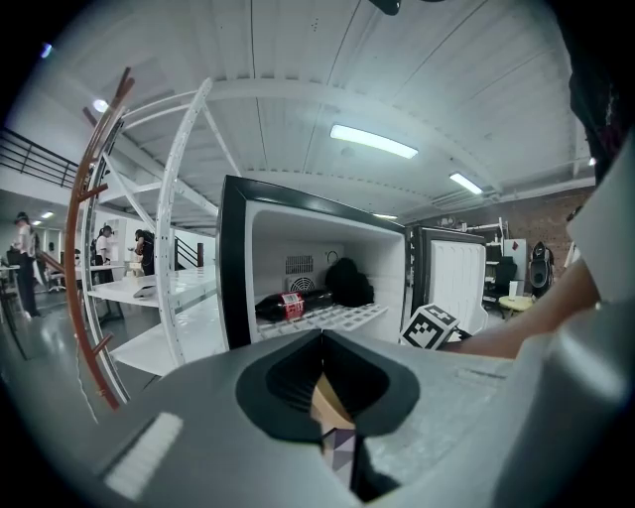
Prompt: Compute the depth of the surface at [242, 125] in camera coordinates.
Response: 153 centimeters.

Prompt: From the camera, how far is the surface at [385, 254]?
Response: 39 centimeters.

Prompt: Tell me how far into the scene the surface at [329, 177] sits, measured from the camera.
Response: 304 centimeters.

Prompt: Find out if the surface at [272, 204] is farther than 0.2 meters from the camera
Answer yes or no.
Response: No.

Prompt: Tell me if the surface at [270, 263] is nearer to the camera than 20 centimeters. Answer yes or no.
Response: No.

